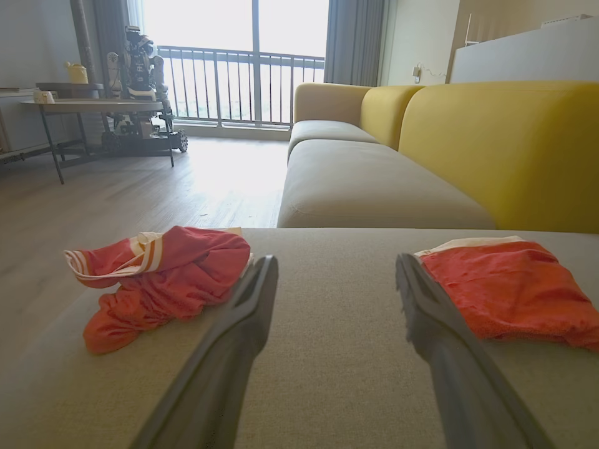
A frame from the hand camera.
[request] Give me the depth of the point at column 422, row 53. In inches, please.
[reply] 86.9 inches from the camera.
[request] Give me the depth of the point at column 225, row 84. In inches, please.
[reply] 156.0 inches from the camera.
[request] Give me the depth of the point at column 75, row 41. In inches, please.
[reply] 122.6 inches from the camera.
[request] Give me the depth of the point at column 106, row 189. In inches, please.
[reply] 77.6 inches from the camera.
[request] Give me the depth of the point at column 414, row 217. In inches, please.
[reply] 29.1 inches from the camera.
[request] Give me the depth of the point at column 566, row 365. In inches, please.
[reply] 10.0 inches from the camera.
